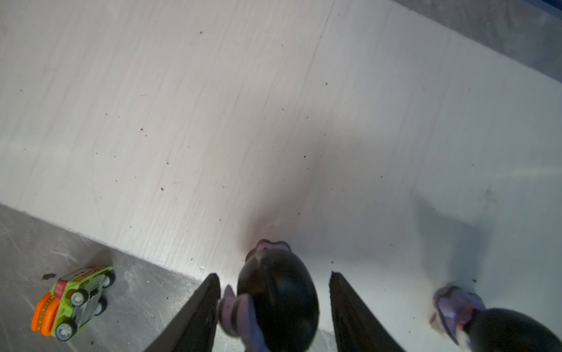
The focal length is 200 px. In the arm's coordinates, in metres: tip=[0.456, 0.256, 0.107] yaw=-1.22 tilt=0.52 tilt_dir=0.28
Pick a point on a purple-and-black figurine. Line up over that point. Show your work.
Purple-and-black figurine: pixel (277, 301)
Spot straight below the gripper: (272, 283)
Offset right in the image ~ 0.001 m
Offset up in the image ~ 0.005 m, ignoring height (the point only appears below the landing spot because of the viewpoint)
Image right, in the arm's axes = (cos(yaw), sin(yaw)) = (cos(-1.22), sin(-1.22)) = (0.344, -0.939)
Image up, in the arm's axes = (-sin(yaw), cos(yaw)) = (0.939, 0.344)
Move = offset right * image right + offset up * image up = 0.001 * (0.344, -0.939) + 0.005 * (0.939, 0.344) = (0.005, 0.001) m
Target = tip + move = (0.456, 0.256) + (0.005, 0.001) = (0.461, 0.257) m
Length of the move = sqrt(0.005**2 + 0.001**2) = 0.005 m
Already lined up (within 0.02 m)? 0.005 < 0.02, so yes
